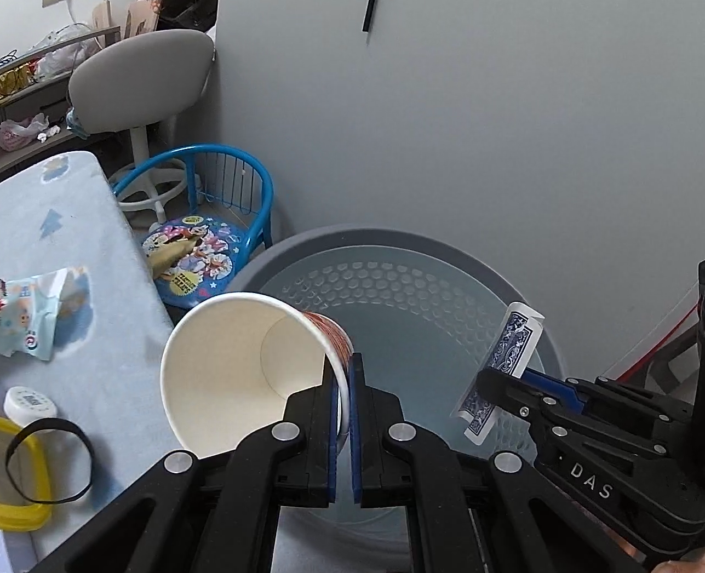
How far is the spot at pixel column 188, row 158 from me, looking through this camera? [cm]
Around 64.2 cm
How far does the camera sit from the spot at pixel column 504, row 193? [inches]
Around 13.9 in
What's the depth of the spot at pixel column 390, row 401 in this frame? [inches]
Around 3.8 in
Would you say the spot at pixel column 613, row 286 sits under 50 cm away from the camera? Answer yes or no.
Yes
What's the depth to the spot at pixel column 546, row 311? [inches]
Around 14.6 in
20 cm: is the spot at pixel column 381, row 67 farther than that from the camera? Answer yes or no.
Yes
